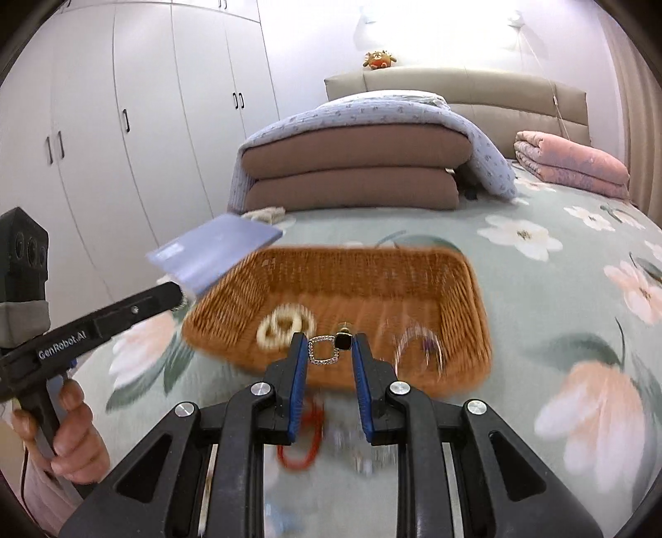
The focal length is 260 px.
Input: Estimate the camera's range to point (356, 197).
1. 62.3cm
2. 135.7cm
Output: 1
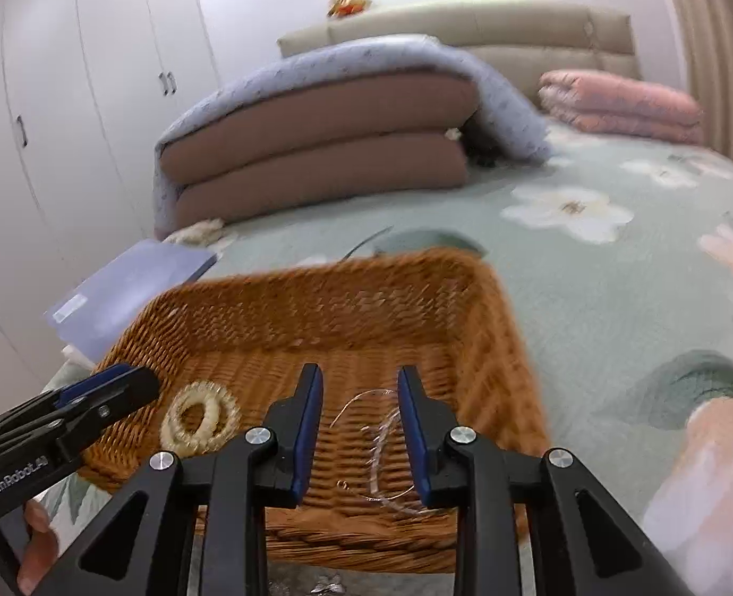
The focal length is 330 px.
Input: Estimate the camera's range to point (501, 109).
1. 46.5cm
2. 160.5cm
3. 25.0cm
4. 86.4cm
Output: 1
